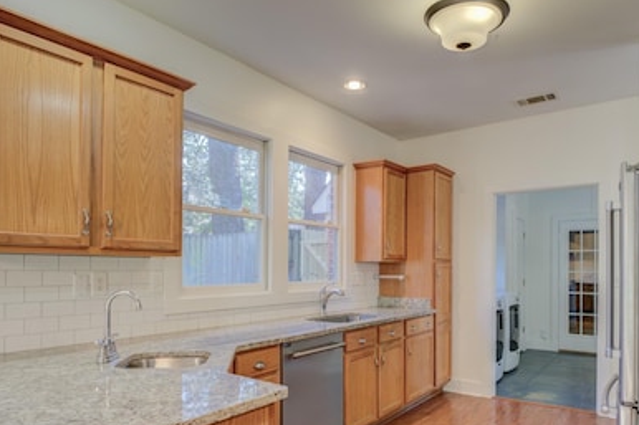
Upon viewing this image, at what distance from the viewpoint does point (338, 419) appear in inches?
114

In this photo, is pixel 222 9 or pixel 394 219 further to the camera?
pixel 394 219

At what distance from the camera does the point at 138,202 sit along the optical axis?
2.28 meters

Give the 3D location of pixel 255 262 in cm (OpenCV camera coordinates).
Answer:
(-49, 40, 343)

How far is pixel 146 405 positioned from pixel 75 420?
0.17 metres

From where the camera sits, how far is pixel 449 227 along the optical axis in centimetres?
471

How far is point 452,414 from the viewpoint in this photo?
12.4 feet

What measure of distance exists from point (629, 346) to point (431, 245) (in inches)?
97.8

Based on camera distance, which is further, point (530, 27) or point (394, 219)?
point (394, 219)

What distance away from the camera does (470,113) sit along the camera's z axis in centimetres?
432

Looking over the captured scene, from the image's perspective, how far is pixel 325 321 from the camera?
11.5 feet

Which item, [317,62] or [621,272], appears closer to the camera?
[621,272]

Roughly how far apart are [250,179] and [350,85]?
1.12 m

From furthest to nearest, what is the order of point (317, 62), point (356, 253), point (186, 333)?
point (356, 253) → point (317, 62) → point (186, 333)

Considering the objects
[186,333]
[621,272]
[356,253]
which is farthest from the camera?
[356,253]

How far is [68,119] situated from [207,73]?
123 centimetres

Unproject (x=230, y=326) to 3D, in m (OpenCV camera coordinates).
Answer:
(-0.60, 0.79, 2.98)

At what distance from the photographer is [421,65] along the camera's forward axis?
3.36m

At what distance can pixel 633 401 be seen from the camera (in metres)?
1.85

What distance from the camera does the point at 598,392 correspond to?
3.70 meters

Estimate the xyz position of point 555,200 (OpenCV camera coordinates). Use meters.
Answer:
(3.73, -0.15, 6.89)

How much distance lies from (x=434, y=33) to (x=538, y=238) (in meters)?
5.17

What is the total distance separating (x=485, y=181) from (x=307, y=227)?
2.00m
